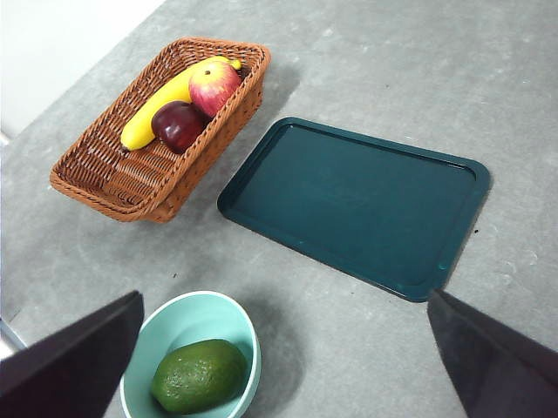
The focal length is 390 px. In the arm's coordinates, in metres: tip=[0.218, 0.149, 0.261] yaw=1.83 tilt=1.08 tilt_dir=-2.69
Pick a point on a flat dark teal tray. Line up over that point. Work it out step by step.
Flat dark teal tray: at (357, 200)
Where the gripper would land: below the image
Gap right in the image ≈ 0.005 m
Gap up in the image ≈ 0.216 m
Image right, in the arm's axes = (cos(yaw), sin(yaw)) = (cos(1.83), sin(1.83)) = (-0.256, 0.967)
Image up, in the arm's axes = (-sin(yaw), cos(yaw)) = (-0.967, -0.256)
Move = gap right * image right + gap up * image up = 0.005 * (-0.256, 0.967) + 0.216 * (-0.967, -0.256) = (-0.210, -0.050) m
Target = tip + move = (0.218, 0.149) + (-0.210, -0.050) = (0.008, 0.099) m
Distance to move = sqrt((-0.210)^2 + (-0.050)^2) = 0.216 m
Lined up before the move (within 0.02 m)? 0.216 >= 0.02, so no
